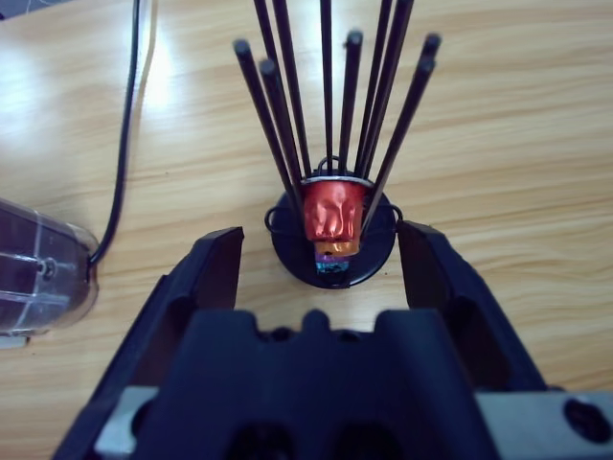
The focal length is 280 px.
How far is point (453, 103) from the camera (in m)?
0.286
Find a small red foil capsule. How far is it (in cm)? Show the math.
Position in the image: (332, 198)
Edge pixels: (305, 216), (361, 216)
Size in pixels = 361 - 305 = 56 px
Physical size ≈ 2.7 cm
Distance = focal length · physical size / size in pixels = 280 · 2.7 / 56 = 13.5 cm
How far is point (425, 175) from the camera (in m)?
0.269
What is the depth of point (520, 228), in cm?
25.2
